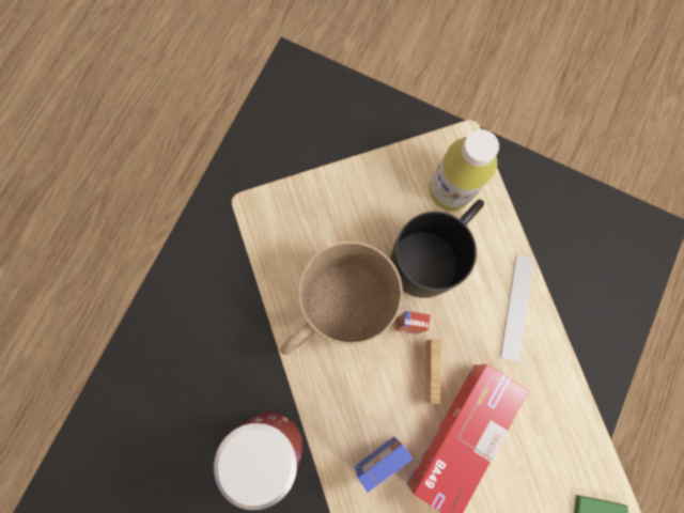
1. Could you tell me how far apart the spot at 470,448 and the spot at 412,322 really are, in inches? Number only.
5.2
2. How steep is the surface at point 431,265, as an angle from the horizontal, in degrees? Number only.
0
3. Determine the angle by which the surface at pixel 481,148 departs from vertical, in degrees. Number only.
90
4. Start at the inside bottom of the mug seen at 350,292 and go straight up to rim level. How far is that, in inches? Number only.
3.0
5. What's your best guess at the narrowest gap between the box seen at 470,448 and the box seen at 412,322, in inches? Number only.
2.6
